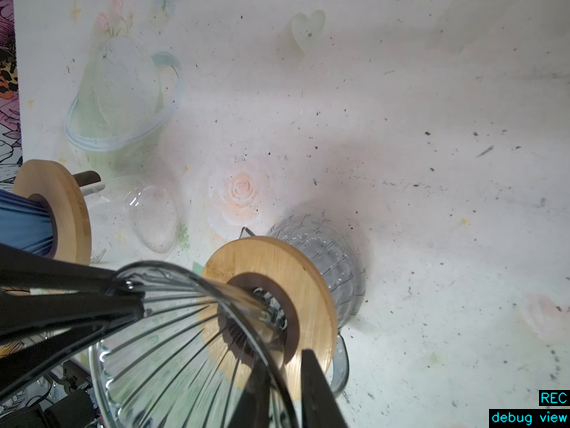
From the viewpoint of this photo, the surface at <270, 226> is 265 millimetres away.
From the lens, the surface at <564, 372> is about 170 millimetres away.
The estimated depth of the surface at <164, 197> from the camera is 331 millimetres.
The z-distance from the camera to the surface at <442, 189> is 196 millimetres.
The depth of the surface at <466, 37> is 185 millimetres.
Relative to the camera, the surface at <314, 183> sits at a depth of 241 millimetres.
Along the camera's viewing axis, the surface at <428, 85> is 196 millimetres out.
